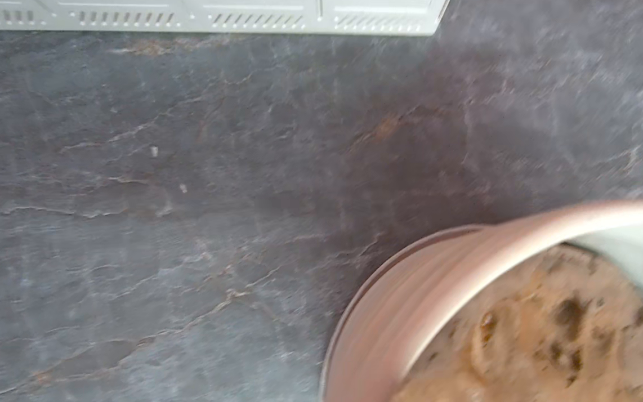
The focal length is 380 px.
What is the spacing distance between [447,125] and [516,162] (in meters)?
0.058

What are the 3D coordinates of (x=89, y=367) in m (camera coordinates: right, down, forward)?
(-0.145, 0.101, 0.261)

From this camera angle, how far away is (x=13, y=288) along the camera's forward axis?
0.270 metres

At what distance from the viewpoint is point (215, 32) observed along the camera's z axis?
288 millimetres

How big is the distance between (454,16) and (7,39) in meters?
0.297

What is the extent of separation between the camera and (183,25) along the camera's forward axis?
0.281 meters

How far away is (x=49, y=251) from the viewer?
272 millimetres

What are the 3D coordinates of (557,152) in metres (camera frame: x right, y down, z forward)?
(0.180, -0.035, 0.269)

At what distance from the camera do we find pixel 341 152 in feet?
0.900

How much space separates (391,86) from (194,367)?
0.226 m

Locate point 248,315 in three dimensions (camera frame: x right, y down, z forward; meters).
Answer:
(-0.047, 0.073, 0.262)

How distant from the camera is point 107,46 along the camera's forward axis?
0.289m

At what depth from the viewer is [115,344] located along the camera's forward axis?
0.263 metres

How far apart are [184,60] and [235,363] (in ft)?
0.637

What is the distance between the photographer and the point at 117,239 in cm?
27.2

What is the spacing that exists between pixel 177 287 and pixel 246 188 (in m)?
0.076

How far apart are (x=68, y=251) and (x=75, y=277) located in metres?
0.016

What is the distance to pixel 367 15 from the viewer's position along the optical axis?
10.40 inches

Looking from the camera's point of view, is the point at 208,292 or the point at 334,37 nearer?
the point at 208,292
